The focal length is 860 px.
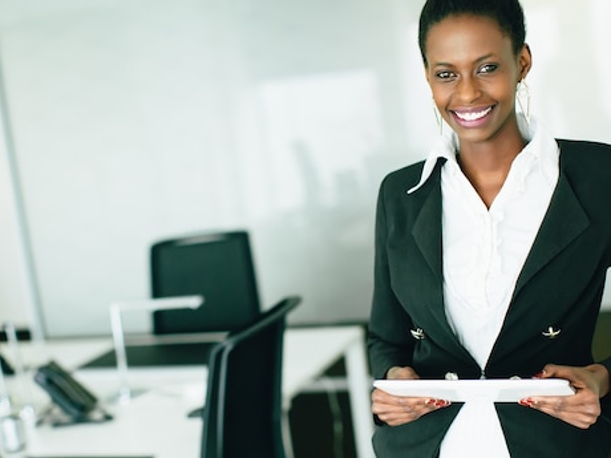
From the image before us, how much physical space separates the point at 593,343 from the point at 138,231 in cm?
418

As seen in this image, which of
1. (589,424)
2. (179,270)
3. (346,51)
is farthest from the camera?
(346,51)

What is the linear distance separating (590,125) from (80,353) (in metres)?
2.59

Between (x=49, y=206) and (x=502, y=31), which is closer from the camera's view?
(x=502, y=31)

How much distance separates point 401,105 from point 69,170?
2.12 m

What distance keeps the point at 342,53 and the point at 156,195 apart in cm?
142

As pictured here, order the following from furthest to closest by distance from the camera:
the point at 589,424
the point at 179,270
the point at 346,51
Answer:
the point at 346,51
the point at 179,270
the point at 589,424

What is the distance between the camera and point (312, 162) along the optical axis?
4834mm

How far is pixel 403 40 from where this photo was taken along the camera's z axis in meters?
4.48

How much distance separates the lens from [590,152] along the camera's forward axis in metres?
1.19

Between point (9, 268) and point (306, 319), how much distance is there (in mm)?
2015

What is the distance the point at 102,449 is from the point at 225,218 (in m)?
2.88

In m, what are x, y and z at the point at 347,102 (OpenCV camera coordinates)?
(0.23, -0.69, 4.67)

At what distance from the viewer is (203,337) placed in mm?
3238

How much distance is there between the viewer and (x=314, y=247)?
16.1 ft

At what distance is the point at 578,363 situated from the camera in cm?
123

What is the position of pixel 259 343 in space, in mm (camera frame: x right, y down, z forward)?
(-112, 279, 2087)

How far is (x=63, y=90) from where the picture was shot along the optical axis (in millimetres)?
5191

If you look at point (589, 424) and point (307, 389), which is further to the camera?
point (307, 389)

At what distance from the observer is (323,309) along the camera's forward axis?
486 centimetres

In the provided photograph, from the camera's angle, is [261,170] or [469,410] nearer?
[469,410]

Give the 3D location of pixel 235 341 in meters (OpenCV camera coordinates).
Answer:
(-0.16, 0.25, 1.90)

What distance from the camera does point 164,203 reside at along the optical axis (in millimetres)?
5150
